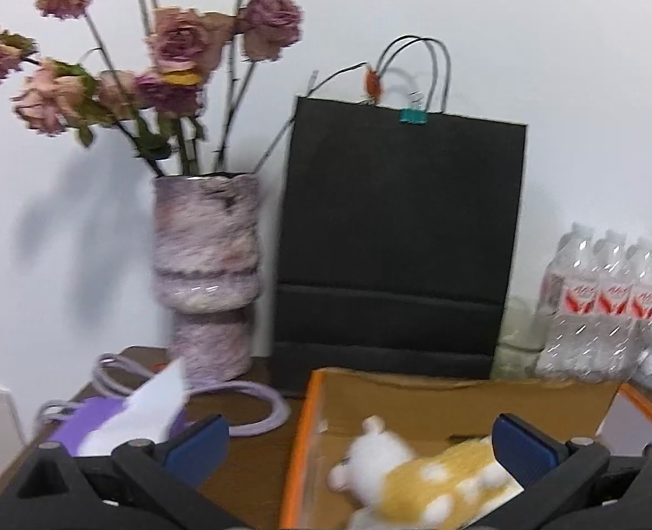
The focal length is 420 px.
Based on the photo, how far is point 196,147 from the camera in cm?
39.7

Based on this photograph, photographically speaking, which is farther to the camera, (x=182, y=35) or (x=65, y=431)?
(x=182, y=35)

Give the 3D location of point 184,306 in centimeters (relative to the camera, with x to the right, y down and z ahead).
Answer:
(-15.3, 4.1, 43.1)

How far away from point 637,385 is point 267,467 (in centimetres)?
56.3

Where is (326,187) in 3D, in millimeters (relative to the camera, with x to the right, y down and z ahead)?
(0, -80, 423)

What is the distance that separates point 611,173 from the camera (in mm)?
495

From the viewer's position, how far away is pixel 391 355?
446mm

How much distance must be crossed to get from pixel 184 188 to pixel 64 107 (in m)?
0.15

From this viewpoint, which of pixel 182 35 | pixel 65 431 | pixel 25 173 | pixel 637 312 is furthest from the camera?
pixel 25 173

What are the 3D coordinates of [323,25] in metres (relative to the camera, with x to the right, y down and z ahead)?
(-0.010, -0.318, 0.484)

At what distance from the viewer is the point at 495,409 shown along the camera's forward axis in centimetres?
36.3

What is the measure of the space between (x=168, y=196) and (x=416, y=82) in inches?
13.07

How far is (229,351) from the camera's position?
47.1 centimetres

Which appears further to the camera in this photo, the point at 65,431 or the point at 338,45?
the point at 338,45

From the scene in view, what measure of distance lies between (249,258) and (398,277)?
164 mm

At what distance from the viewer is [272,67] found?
499 millimetres

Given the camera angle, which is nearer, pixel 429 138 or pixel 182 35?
pixel 182 35

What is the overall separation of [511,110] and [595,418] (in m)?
0.40

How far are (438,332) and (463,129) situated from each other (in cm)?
22.2

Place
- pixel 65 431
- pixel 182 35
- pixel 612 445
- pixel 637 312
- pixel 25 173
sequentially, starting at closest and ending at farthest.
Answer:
pixel 65 431 → pixel 182 35 → pixel 612 445 → pixel 637 312 → pixel 25 173

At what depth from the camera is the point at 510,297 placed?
542 millimetres

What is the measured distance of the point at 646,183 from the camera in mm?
493

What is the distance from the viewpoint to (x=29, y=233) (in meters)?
0.56
